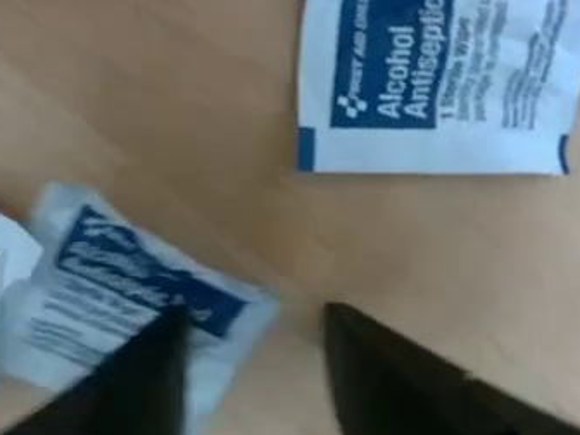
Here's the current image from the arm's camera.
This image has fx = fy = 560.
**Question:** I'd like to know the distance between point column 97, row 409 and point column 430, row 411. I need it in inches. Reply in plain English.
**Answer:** Straight-line distance, point column 97, row 409 to point column 430, row 411: 1.5 inches.

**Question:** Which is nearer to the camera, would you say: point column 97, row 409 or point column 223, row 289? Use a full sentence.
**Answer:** Between point column 97, row 409 and point column 223, row 289, the lens is nearest to point column 97, row 409.

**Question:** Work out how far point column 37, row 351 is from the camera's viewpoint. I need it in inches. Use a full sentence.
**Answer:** From the viewpoint of this photo, point column 37, row 351 is 3.9 inches away.

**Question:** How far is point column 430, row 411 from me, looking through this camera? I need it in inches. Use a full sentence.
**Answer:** Point column 430, row 411 lies at roughly 2.7 inches from the camera.

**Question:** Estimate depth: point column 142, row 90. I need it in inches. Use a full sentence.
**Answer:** From the lens, point column 142, row 90 is about 3.6 inches away.

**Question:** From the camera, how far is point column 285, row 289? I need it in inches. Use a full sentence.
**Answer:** In this image, the depth of point column 285, row 289 is roughly 4.1 inches.

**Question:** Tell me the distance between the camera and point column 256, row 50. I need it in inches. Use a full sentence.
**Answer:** The z-distance from the camera to point column 256, row 50 is 3.6 inches.

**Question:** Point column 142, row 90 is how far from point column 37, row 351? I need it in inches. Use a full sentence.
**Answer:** The 3D distance between point column 37, row 351 and point column 142, row 90 comes to 2.0 inches.

